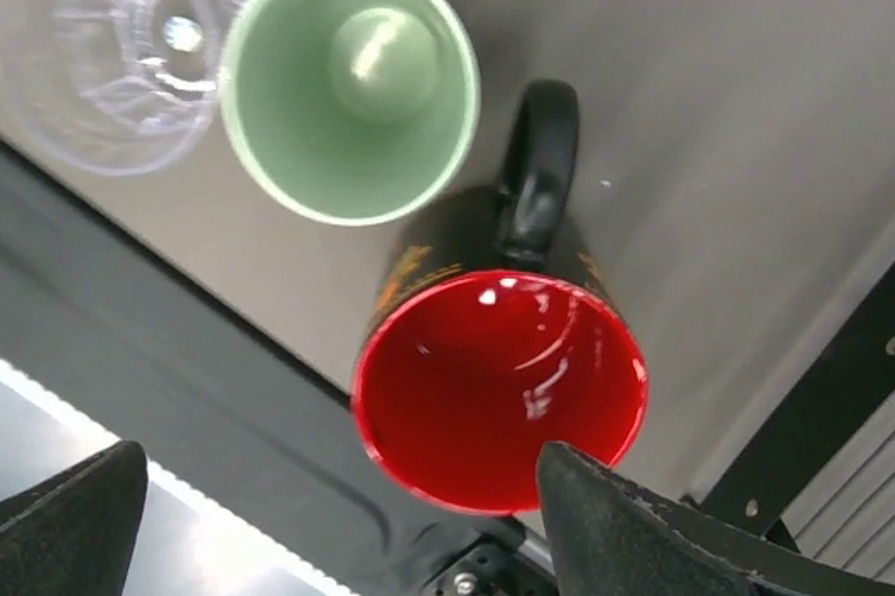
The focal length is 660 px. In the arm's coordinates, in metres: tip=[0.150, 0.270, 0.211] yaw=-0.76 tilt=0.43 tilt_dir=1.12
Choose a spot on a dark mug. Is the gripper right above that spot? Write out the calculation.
Dark mug: at (500, 352)
Spot straight below the gripper: (380, 299)
Offset right in the picture ~ 0.055 m
Offset up in the picture ~ -0.058 m
Picture right, in the arm's axes = (cos(yaw), sin(yaw)) = (cos(-0.76), sin(-0.76)) = (0.725, -0.689)
Picture up, in the arm's axes = (-sin(yaw), cos(yaw)) = (0.689, 0.725)
Move = offset right * picture right + offset up * picture up = 0.055 * (0.725, -0.689) + (-0.058) * (0.689, 0.725) = (0.000, -0.080) m
Target = tip + move = (0.150, 0.270) + (0.000, -0.080) = (0.150, 0.190) m
Distance to move = sqrt(0.000**2 + (-0.080)**2) = 0.080 m
Lined up (within 0.02 m)? 0.080 >= 0.02, so no
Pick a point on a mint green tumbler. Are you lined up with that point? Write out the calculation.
Mint green tumbler: at (350, 76)
Spot straight below the gripper: (380, 299)
Offset right in the picture ~ -0.025 m
Offset up in the picture ~ 0.069 m
Picture right, in the arm's axes = (cos(yaw), sin(yaw)) = (cos(-0.76), sin(-0.76)) = (0.725, -0.689)
Picture up, in the arm's axes = (-sin(yaw), cos(yaw)) = (0.689, 0.725)
Move = offset right * picture right + offset up * picture up = -0.025 * (0.725, -0.689) + 0.069 * (0.689, 0.725) = (0.029, 0.067) m
Target = tip + move = (0.150, 0.270) + (0.029, 0.067) = (0.179, 0.337) m
Distance to move = sqrt(0.029**2 + 0.067**2) = 0.073 m
Lined up (within 0.02 m)? 0.073 >= 0.02, so no
